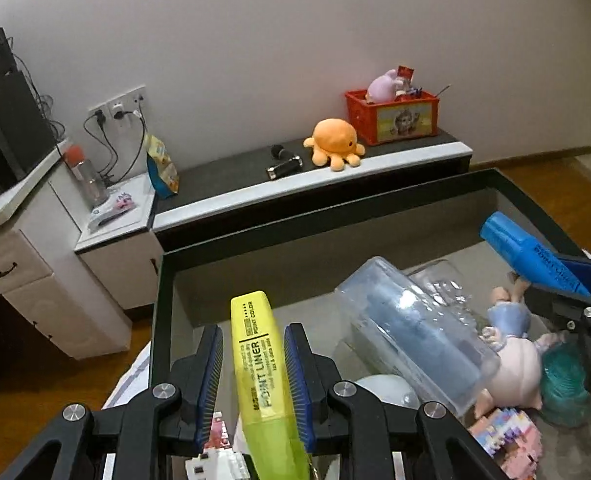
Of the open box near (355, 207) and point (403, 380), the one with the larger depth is the open box near (355, 207).
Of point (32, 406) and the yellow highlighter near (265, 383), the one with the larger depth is point (32, 406).
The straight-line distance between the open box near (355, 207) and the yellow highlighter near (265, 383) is 5.2 in.
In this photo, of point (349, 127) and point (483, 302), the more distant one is point (349, 127).
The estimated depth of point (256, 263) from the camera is 8.1 in.
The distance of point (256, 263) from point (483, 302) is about 6.7 in.
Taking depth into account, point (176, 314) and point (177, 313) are 0.1 in apart.
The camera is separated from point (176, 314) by 7.1 in.
